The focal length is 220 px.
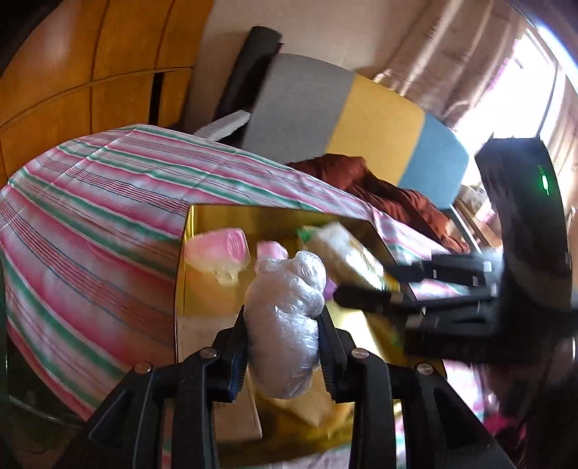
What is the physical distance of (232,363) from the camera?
2.82 inches

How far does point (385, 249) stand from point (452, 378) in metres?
0.251

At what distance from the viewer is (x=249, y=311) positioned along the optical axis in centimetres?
9.7

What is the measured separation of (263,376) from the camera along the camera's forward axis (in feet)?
0.279

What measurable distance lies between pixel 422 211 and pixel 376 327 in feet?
1.737

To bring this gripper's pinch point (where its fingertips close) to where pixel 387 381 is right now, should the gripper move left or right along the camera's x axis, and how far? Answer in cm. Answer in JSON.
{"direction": "right", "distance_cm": 3.4}

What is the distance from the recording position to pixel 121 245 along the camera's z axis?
0.779 ft

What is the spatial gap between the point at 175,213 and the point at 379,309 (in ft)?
0.997

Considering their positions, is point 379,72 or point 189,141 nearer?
point 189,141

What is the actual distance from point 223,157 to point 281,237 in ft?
0.882

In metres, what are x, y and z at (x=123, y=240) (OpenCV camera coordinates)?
(-0.218, -0.016, 0.243)

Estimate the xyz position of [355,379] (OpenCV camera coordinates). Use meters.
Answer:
(0.026, 0.046, 0.068)

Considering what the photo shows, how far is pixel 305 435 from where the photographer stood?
0.158 meters

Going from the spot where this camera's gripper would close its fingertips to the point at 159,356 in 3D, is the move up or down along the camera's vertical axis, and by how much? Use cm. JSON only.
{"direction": "down", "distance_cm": 6.6}

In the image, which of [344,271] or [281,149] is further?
[281,149]

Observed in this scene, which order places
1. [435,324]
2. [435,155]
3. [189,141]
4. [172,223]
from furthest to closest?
[435,155], [189,141], [172,223], [435,324]

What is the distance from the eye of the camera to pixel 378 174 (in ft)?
3.062

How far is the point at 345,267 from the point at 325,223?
192 millimetres

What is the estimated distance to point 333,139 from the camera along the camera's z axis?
0.881 m

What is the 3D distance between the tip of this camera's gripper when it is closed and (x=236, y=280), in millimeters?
137

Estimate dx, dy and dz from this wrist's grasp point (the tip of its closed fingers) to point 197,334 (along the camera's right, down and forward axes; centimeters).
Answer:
(-6.5, 2.8, 2.2)

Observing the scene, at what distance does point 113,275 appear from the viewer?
20.7cm

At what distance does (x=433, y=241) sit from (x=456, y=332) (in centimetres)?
58.2

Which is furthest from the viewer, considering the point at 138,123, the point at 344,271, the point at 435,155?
the point at 435,155

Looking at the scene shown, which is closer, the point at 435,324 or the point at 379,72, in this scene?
the point at 435,324

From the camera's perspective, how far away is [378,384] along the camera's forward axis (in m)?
0.058

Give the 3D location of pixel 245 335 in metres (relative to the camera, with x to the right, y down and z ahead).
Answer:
(-0.017, 0.036, 0.091)
